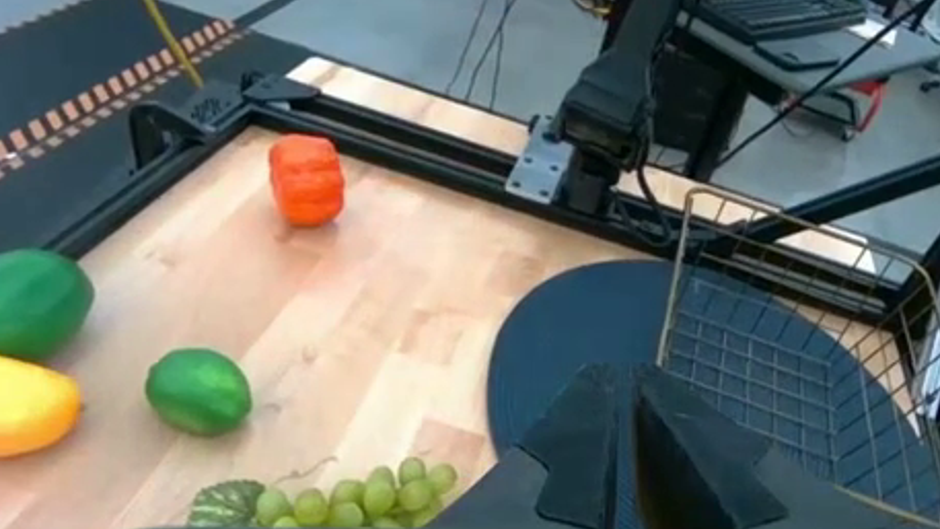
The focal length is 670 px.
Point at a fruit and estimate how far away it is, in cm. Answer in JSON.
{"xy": [15, 305], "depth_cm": 40.8}
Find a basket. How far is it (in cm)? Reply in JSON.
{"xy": [829, 373], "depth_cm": 62.4}
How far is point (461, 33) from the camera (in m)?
2.97
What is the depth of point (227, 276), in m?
0.54
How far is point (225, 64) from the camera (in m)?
2.32
